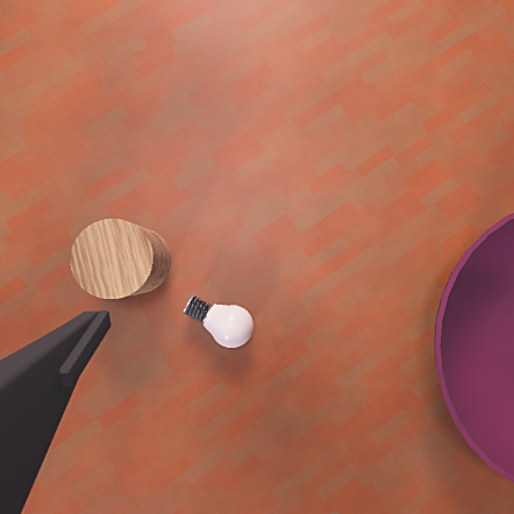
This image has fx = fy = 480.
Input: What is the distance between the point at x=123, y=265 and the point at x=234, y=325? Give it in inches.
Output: 2.8
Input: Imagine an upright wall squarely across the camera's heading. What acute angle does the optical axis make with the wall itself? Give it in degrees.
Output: 1
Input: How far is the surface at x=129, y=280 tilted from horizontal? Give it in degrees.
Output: 0
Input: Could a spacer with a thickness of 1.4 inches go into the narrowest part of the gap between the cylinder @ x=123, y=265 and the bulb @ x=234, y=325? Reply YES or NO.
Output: NO.
